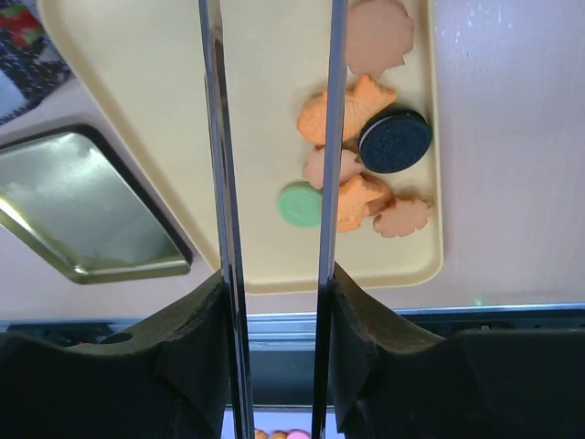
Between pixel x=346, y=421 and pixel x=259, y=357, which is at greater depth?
pixel x=259, y=357
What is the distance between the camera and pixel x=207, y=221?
approx. 33.4 cm
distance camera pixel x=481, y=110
approx. 23.0 cm
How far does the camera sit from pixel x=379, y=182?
approx. 26.7 cm
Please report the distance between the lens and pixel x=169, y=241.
approx. 36.3 cm
